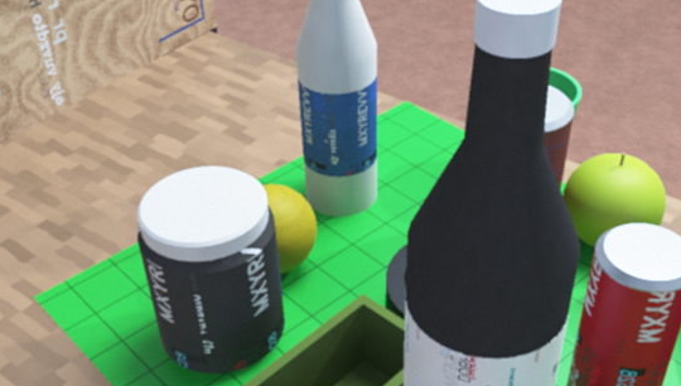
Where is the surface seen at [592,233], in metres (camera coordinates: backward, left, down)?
(-0.612, -0.184, 0.030)

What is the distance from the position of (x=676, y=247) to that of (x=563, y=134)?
149mm

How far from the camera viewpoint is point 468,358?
366mm

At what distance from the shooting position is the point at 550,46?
30.3 centimetres

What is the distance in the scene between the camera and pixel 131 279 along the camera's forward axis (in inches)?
24.84

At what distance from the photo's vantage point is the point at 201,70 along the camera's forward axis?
88.4 centimetres

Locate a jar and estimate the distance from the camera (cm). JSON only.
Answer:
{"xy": [212, 269], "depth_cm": 49.5}

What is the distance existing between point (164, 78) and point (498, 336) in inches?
23.67

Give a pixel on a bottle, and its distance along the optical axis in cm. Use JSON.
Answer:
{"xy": [489, 273], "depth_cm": 33.9}

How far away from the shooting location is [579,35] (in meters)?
2.58

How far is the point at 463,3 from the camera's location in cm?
278.9

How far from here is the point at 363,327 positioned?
0.54 m

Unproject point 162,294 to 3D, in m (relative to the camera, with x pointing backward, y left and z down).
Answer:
(-0.517, 0.110, 0.063)

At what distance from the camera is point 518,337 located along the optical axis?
0.36 m
